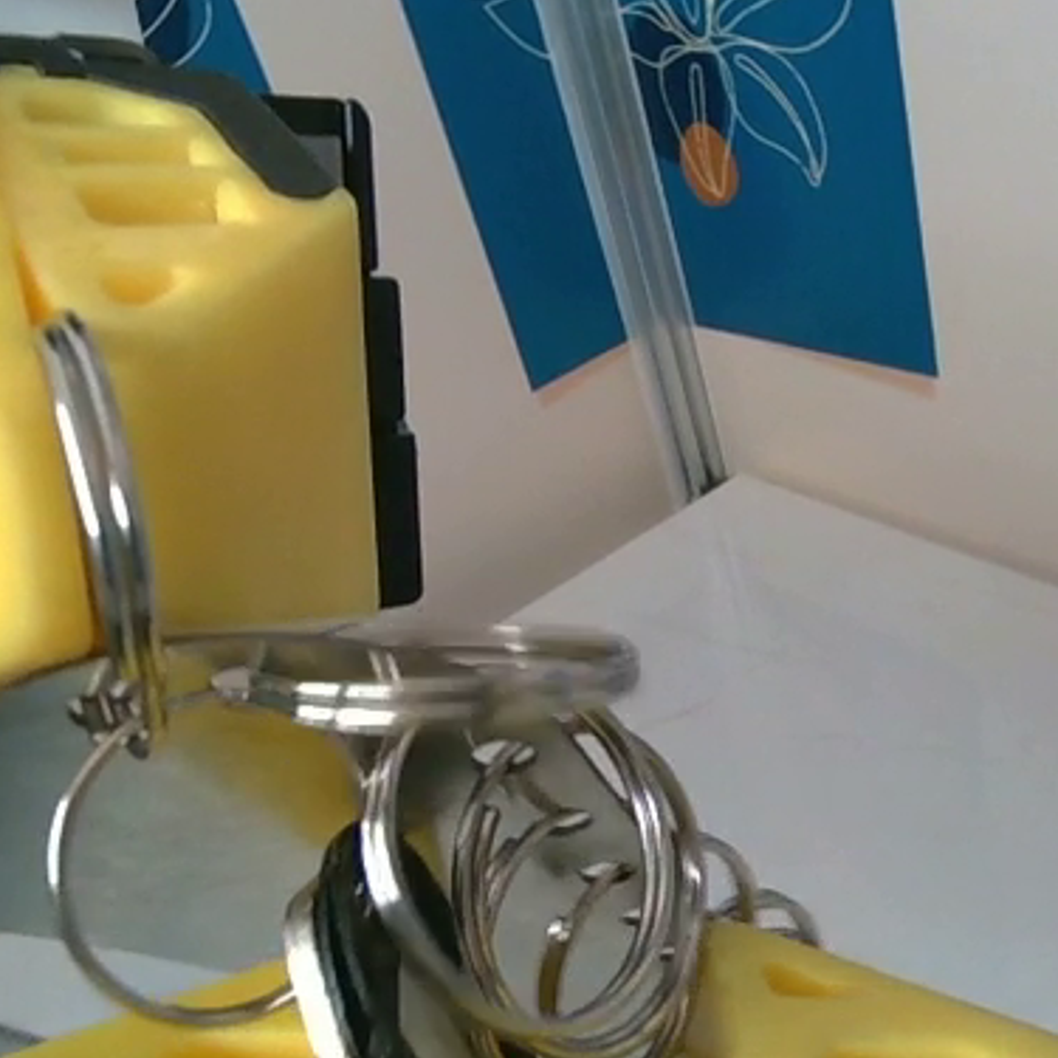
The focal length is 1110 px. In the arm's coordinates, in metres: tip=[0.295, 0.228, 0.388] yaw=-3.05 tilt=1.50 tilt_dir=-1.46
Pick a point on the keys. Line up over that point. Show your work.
Keys: pixel (376, 1028)
Where the gripper would land: (571, 974)
Gap right in the picture ≈ -0.008 m
Gap up in the picture ≈ -0.017 m
Picture right, in the arm's axes = (cos(yaw), sin(yaw)) = (cos(-3.05), sin(-3.05)) = (-0.996, -0.091)
Picture up, in the arm's axes = (-sin(yaw), cos(yaw)) = (0.091, -0.996)
Move = gap right · picture right + gap up · picture up = -0.008 · (-0.996, -0.091) + (-0.017) · (0.091, -0.996) = (0.006, 0.018) m
Goal = tip + move = (0.295, 0.228) + (0.006, 0.018) = (0.301, 0.246) m
Distance to move = √(0.006² + 0.018²) = 0.019 m
Already lined up (within 0.02 m)? 0.019 < 0.02, so yes
